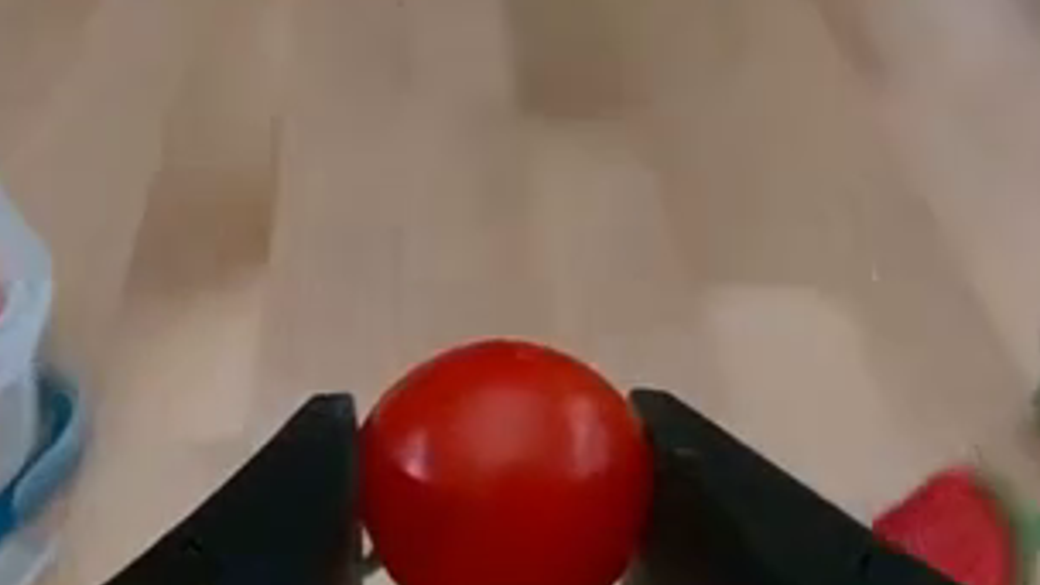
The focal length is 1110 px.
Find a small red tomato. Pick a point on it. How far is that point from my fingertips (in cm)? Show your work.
Where the fingertips would meet: pixel (493, 444), depth ~ 11.0 cm
Small red tomato: pixel (504, 460), depth ~ 8.2 cm
Ahead = object depth - fingertip depth = 8.2 - 11.0 = -2.8 cm
Right of the fingertips ~ -0.2 cm
Down from the fingertips ~ -0.4 cm
Distance = sqrt(ahead**2 + right**2 + down**2) = sqrt((-2.8)**2 + (-0.2)**2 + (-0.4)**2) = 2.8 cm
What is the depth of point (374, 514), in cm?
8.8
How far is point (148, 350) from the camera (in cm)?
34.1
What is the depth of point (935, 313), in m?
0.349
